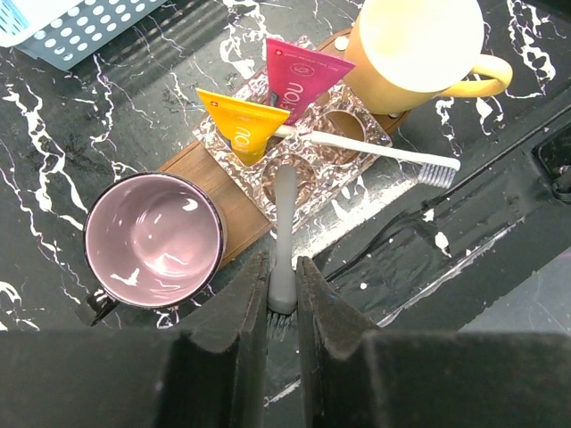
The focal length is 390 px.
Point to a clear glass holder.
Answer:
(336, 170)

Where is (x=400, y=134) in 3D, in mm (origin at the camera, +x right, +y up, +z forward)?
(112, 78, 377)

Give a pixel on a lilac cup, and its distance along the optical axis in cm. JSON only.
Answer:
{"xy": [153, 239], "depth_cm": 32.5}

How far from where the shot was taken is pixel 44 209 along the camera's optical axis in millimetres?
349

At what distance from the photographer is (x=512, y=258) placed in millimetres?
390

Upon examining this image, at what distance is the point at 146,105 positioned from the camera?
0.355 meters

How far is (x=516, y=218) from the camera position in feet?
1.282

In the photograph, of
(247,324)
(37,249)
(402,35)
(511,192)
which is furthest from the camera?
(511,192)

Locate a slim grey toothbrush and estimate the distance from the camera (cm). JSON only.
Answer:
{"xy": [283, 215], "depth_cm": 19.1}

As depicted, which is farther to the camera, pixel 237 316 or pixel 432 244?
pixel 432 244

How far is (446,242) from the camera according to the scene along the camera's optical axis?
385 millimetres

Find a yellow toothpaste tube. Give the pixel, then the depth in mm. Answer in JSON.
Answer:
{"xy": [243, 127], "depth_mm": 223}

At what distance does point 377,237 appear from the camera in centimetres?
38.1

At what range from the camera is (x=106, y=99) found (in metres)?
0.352

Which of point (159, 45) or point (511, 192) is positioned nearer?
point (159, 45)

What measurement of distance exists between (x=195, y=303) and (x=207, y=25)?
26.0 cm

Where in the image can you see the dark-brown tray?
(212, 189)

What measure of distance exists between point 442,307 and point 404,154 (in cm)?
21.1

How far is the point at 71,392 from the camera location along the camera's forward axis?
0.031 m

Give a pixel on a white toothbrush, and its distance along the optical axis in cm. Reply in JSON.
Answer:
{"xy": [372, 150], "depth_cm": 25.3}

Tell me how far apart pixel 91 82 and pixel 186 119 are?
9.1cm

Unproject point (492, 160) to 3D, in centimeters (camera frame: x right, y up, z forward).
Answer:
(21.1, 5.4, 38.8)

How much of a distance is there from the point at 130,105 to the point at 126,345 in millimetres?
362
